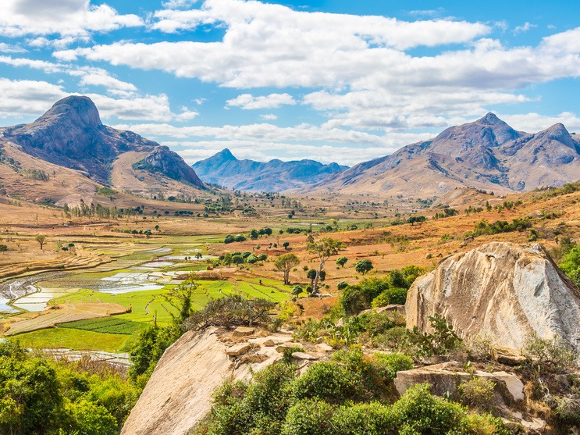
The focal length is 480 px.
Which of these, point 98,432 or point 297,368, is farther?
point 98,432

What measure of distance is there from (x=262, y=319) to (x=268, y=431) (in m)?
12.2

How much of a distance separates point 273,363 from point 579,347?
11.6m

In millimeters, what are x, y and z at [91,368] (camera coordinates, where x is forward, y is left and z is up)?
(46546, 20136, -15298)

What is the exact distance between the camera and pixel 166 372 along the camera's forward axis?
26.1 metres

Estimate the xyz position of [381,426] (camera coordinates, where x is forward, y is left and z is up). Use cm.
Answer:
(1442, -270, -630)

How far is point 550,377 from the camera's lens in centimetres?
1709

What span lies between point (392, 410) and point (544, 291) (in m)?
9.69

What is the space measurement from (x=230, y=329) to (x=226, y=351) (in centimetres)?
410

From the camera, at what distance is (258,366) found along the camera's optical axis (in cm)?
1984

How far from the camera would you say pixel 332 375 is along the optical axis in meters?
16.5

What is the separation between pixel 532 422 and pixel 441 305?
1026 centimetres

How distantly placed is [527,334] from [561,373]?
9.17 feet

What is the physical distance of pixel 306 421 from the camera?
1454 centimetres

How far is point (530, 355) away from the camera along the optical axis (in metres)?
18.0

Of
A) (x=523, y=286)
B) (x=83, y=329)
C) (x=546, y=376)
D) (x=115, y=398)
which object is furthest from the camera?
(x=83, y=329)

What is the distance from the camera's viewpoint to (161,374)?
86.6ft

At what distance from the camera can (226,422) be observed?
54.2 ft

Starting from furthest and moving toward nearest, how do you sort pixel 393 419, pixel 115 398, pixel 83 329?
pixel 83 329 → pixel 115 398 → pixel 393 419

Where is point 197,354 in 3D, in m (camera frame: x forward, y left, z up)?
(24.95, 4.97, -7.32)

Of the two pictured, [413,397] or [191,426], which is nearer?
[413,397]

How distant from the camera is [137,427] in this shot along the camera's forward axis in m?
22.0

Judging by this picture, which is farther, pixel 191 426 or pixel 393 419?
pixel 191 426
